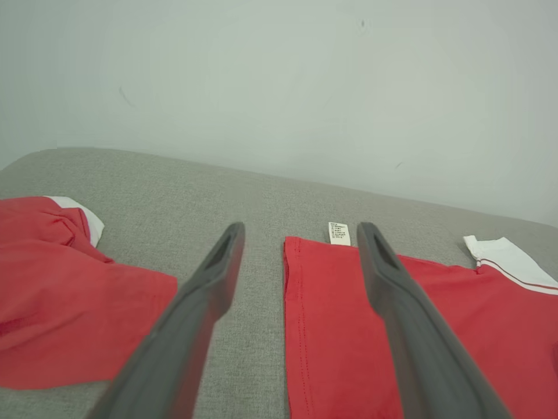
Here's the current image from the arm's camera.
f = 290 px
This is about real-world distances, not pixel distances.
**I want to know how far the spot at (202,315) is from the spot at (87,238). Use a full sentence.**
The real-world distance between the spot at (202,315) and the spot at (87,238) is approximately 25.8cm.

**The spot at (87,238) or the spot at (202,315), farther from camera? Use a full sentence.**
Out of the spot at (87,238) and the spot at (202,315), the one further from the camera is the spot at (87,238).

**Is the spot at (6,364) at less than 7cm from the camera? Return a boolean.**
false

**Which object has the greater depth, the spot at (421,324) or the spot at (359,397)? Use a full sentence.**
Of the pair the spot at (421,324) and the spot at (359,397), the one farther out is the spot at (359,397).

